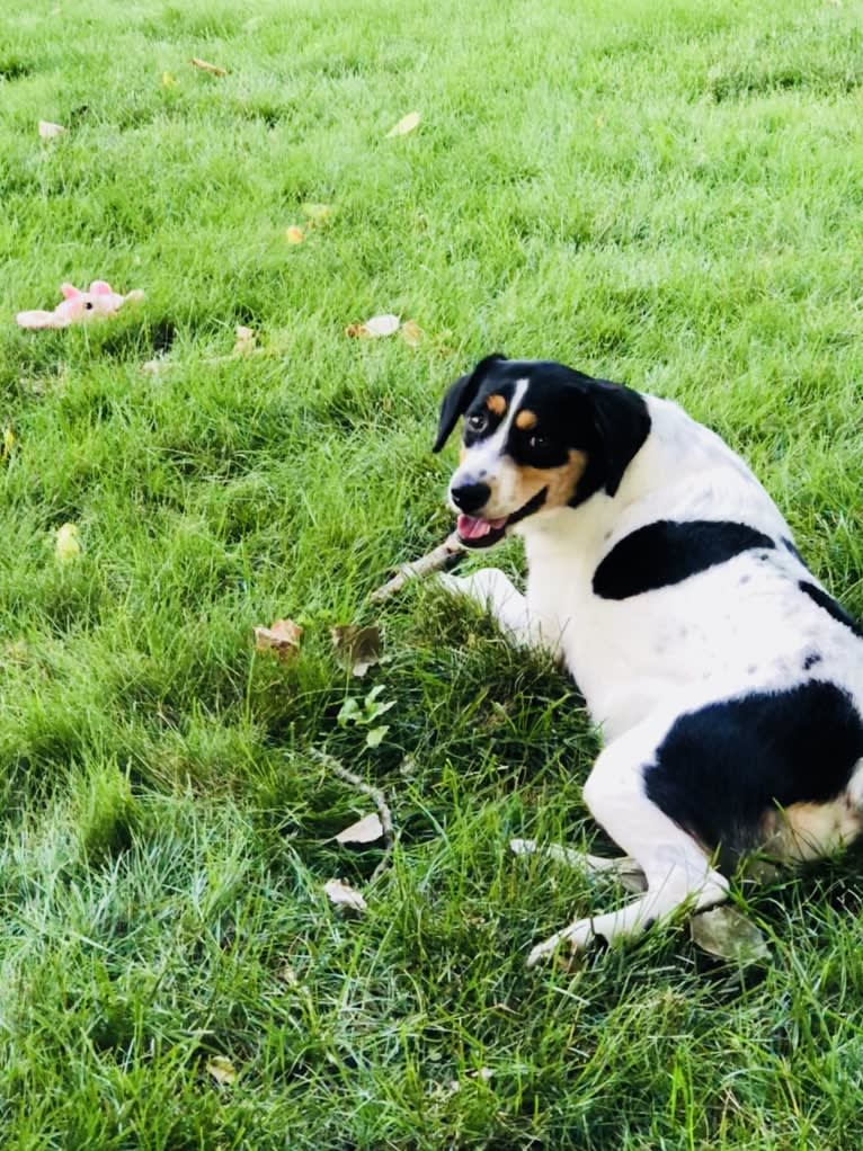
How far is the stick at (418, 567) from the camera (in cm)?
282.0
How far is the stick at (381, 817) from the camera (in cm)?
222.3
